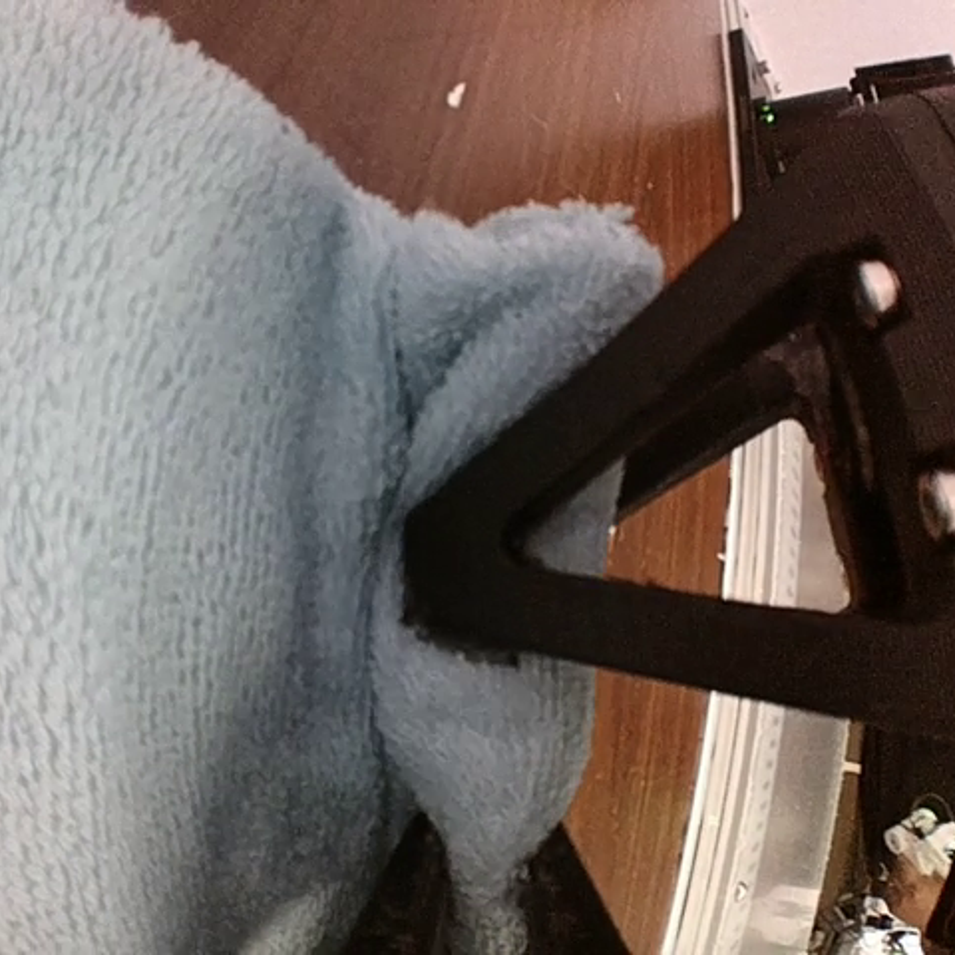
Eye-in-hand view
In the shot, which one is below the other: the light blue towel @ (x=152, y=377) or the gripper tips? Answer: The gripper tips.
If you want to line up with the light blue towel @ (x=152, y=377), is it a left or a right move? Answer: Left.
